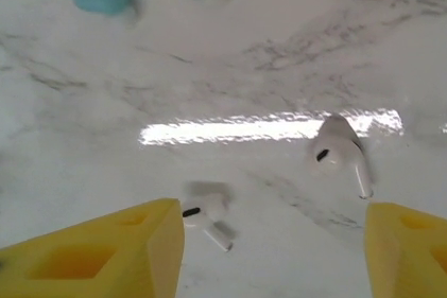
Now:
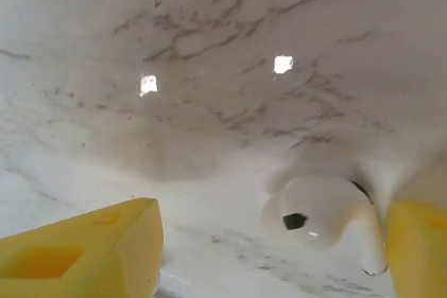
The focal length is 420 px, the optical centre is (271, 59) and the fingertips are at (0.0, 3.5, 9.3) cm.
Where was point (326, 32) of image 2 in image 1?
[348, 62]
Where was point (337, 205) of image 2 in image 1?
[343, 152]
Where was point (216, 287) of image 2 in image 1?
[260, 221]
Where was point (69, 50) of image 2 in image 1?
[215, 60]
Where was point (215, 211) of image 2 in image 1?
[272, 163]
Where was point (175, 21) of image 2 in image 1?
[276, 50]
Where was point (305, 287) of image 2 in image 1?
[316, 221]
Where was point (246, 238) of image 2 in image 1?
[287, 182]
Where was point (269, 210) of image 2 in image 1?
[304, 163]
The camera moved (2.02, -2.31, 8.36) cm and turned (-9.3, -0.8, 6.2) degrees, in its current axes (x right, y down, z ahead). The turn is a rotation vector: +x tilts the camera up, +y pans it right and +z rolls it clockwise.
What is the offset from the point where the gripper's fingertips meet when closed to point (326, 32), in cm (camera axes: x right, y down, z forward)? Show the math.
In image 1: (348, 62)
Lens distortion: small
Corrected for the turn = (348, 62) rotated by (9.3, 0.8, -6.2) degrees = (351, -16)
Parallax in y = -16 - 32 = -48 px
Pixels from centre = -16 - 59 = -75 px
Depth = (focal length * move down - pixels from centre * move ahead) / parallax = (420 * (-2.31) - (-75) * 8.36) / (-48) = (-970.2 - (-627)) / (-48) = -343.2 / (-48) = 7.1 cm
Right of the camera = (x - centre x) * depth / focal length = (326 - 271) * 7.1 / 420 = 0.9 cm
Down from the camera = (y - centre y) * depth / focal length = (32 - 59) * 7.1 / 420 = -0.5 cm
From the fingertips = (right, down, depth) - fingertips = (0.9, -0.5, 7.1) - (0.0, 3.5, 9.3) = (0.9, -4.0, -2.2) cm
Would closing now pinch that exact spot? no
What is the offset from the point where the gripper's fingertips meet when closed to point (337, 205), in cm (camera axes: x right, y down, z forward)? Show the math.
In image 1: (343, 152)
Lens distortion: small
Corrected for the turn = (343, 152) rotated by (9.3, 0.8, -6.2) degrees = (353, 74)
Parallax in y = 74 - 205 = -131 px
Pixels from centre = 74 - 59 = 15 px
Depth = (focal length * move down - pixels from centre * move ahead) / parallax = (420 * (-2.31) - 15 * 8.36) / (-131) = (-970.2 - 125.4) / (-131) = -1095.6 / (-131) = 8.4 cm
Right of the camera = (x - centre x) * depth / focal length = (337 - 271) * 8.4 / 420 = 1.3 cm
Down from the camera = (y - centre y) * depth / focal length = (205 - 59) * 8.4 / 420 = 2.9 cm
From the fingertips = (right, down, depth) - fingertips = (1.3, 2.9, 8.4) - (0.0, 3.5, 9.3) = (1.3, -0.6, -0.9) cm
Would closing now pinch that exact spot? yes
